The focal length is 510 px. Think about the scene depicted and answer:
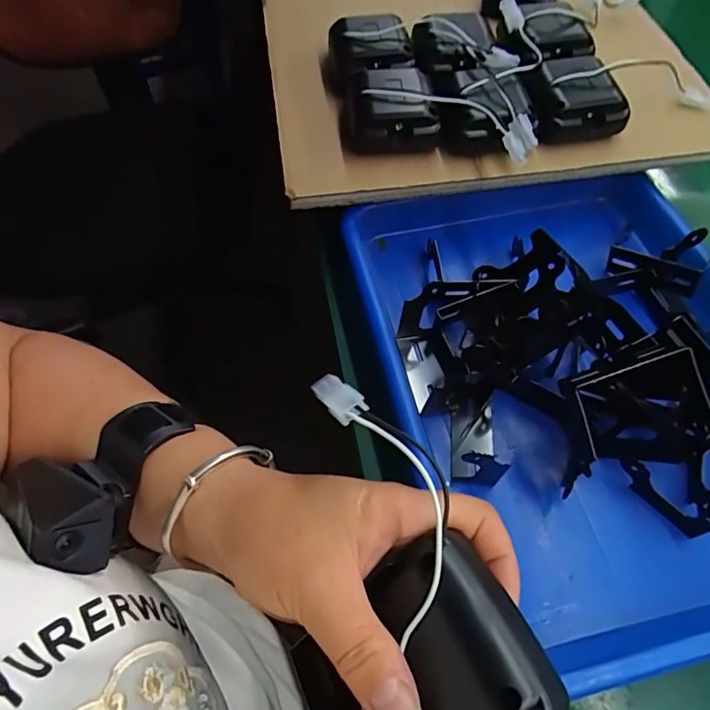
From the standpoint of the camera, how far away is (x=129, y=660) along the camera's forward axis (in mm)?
190

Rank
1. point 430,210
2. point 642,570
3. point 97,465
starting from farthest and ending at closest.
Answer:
point 430,210 > point 642,570 > point 97,465

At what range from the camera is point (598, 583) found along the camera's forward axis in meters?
0.270

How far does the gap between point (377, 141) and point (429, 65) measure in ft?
0.291

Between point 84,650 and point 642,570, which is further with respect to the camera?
point 642,570

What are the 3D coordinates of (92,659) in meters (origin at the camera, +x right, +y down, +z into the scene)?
(-0.094, 0.109, 0.180)

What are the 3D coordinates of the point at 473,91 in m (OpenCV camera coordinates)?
(0.086, -0.190, 0.365)

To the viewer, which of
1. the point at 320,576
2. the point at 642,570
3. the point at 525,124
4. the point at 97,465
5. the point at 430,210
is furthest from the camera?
the point at 430,210

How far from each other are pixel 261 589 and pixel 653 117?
440mm

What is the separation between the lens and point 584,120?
0.367m

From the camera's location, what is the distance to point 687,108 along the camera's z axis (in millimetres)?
397

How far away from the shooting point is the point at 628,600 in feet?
0.868

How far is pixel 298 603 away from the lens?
0.178 meters

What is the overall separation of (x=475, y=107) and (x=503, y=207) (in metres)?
0.081

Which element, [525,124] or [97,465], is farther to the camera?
[525,124]

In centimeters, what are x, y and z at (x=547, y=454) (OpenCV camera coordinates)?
(11.7, 6.1, 30.7)

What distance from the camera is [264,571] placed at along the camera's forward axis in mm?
184

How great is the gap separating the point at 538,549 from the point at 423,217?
25.2cm

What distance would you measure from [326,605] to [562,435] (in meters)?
0.196

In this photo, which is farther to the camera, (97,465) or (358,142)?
(358,142)

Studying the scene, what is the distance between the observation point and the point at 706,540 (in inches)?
11.11

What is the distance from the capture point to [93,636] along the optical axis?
18.7 cm
